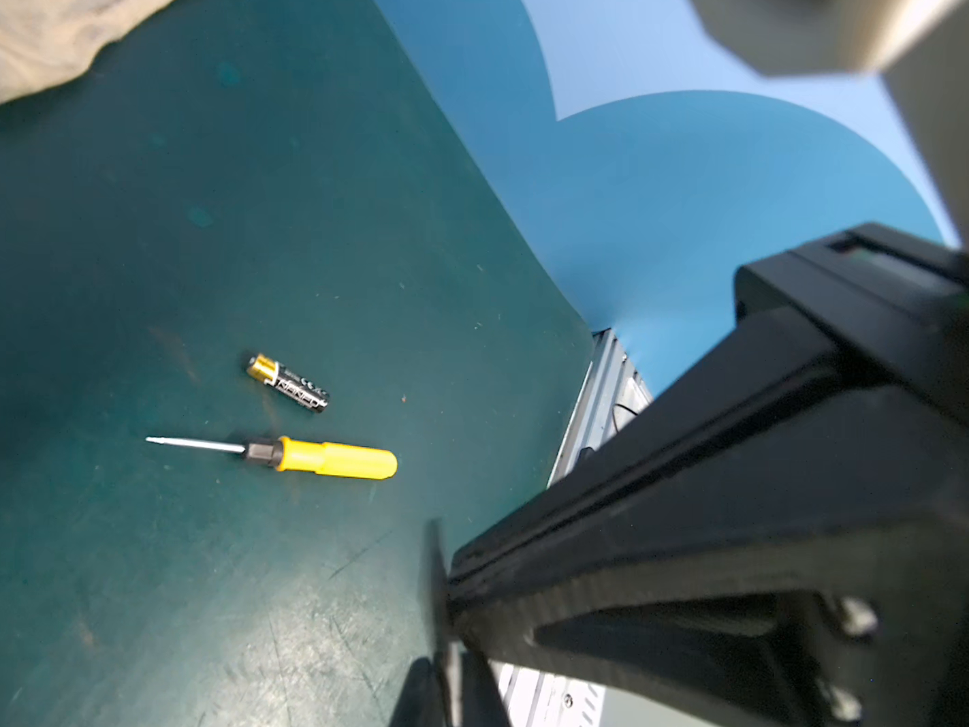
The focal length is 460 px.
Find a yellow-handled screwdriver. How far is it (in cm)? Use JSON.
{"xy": [284, 454], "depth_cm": 25.0}
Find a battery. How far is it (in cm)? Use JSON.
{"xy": [297, 388], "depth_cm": 27.5}
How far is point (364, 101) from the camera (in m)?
0.40
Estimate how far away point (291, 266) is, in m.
0.30
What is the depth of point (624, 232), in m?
0.53
